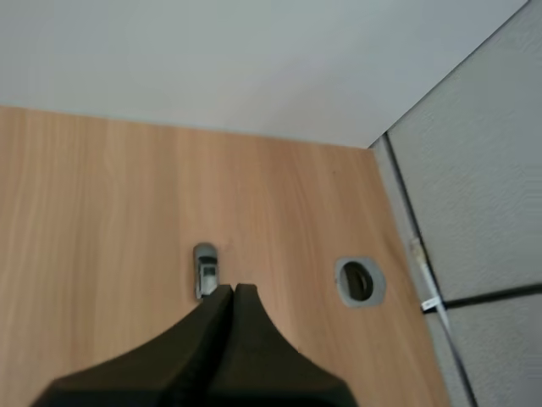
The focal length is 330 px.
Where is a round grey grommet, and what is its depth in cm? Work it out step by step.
Pixel: (360, 280)
Opposite edges: (358, 257), (362, 306)
Apparent span = √((362 − 358)² + (306 − 257)²) = 49 px
True span ≈ 6.7 cm
Distance = focal length × true span / apparent span = 330 × 6.7 / 49 = 45.1 cm
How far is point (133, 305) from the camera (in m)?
0.335
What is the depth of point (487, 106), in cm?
38.8
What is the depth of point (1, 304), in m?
0.294
